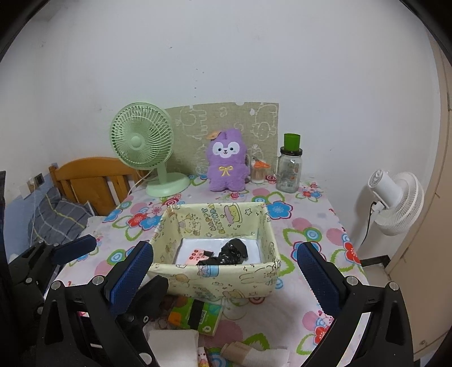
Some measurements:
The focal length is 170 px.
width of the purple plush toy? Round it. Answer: Around 12 centimeters.
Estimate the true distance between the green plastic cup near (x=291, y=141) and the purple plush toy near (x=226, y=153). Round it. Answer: Around 22 centimeters.
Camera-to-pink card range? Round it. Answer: Around 33 centimeters.
